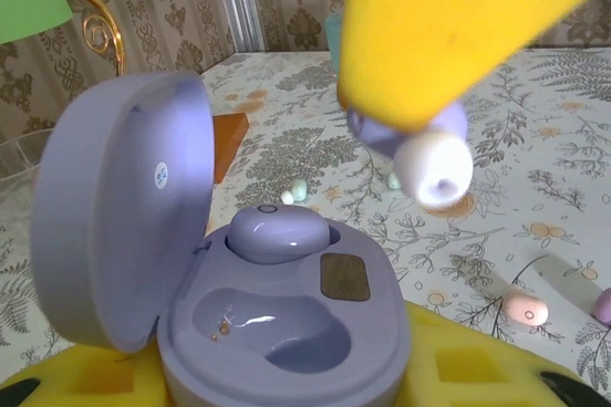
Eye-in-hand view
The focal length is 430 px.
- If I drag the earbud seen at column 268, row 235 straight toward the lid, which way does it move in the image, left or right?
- Left.
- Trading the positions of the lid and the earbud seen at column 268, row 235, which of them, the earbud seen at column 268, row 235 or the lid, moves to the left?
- The earbud.
